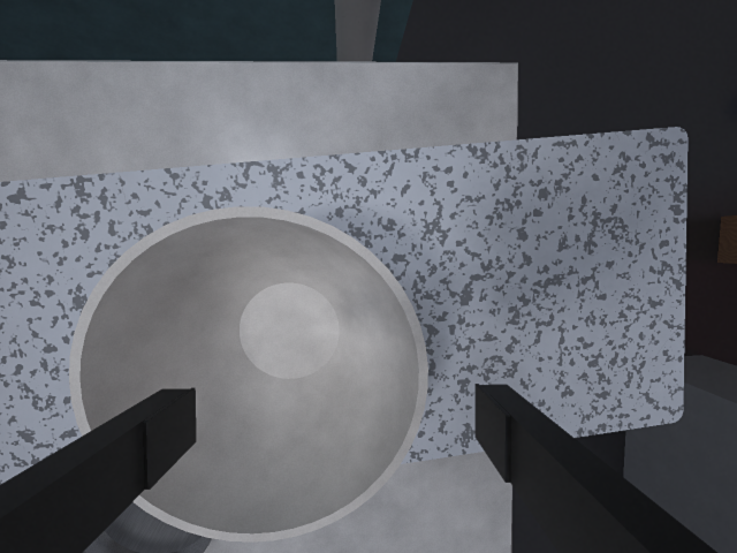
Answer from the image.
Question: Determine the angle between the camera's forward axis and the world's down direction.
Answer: about 8°

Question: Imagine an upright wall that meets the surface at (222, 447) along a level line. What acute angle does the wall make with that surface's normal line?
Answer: about 65°

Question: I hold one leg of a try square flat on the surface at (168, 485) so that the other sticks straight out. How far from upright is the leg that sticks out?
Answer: about 83°

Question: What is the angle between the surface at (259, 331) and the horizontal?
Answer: about 0°

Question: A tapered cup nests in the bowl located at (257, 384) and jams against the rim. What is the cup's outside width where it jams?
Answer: about 158 millimetres

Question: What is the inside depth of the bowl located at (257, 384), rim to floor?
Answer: about 89 millimetres

